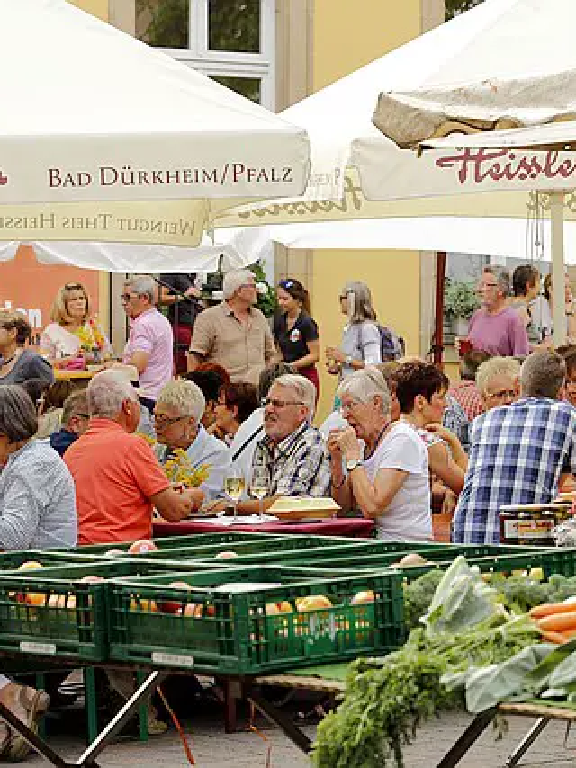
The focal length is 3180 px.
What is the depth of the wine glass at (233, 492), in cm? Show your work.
Edge pixels: (235, 474), (230, 514)
True size ≈ 18.4 cm
Size in the image = √((235 − 230)² + (514 − 474)²) = 40 px
Depth = focal length × true size ÷ size in the image = 3180 × 18.4 ÷ 40 = 1462.8 cm
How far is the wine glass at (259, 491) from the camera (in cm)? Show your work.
Edge pixels: (262, 468), (257, 514)
True size ≈ 22.0 cm
Size in the image = √((262 − 257)² + (514 − 468)²) = 46 px
Depth = focal length × true size ÷ size in the image = 3180 × 22.0 ÷ 46 = 1520.9 cm
